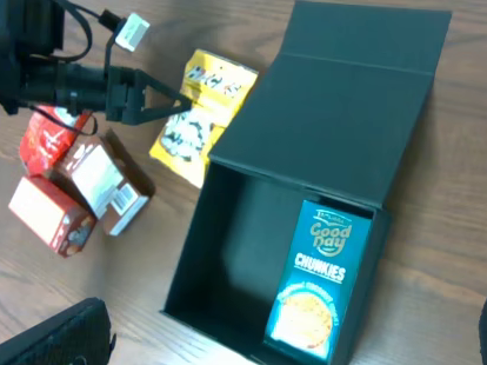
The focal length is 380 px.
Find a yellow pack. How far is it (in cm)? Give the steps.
Pixel: (218, 80)
Endpoints: (172, 168), (227, 59)
Apparent size = sqrt((227 - 172)^2 + (168 - 59)^2) = 122 px
Real size: about 16.5 cm
Depth = focal length * real size / apparent size = 380 * 16.5 / 122 = 51.4 cm
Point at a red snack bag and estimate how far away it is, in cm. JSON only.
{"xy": [48, 139], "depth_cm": 61.9}
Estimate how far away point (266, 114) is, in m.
0.444
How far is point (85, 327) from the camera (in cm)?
8.6
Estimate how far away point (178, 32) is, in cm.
58.3
